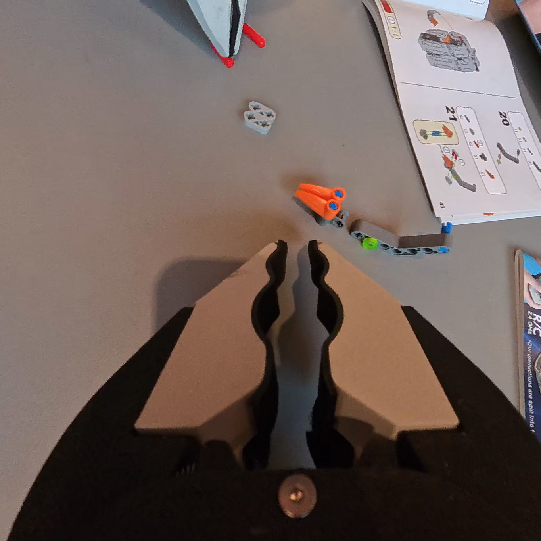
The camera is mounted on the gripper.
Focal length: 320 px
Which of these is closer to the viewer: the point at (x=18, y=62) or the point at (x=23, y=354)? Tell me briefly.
Closer: the point at (x=23, y=354)
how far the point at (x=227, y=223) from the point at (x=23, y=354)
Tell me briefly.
Around 92 millimetres.
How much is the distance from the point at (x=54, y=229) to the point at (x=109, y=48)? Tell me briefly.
101 millimetres
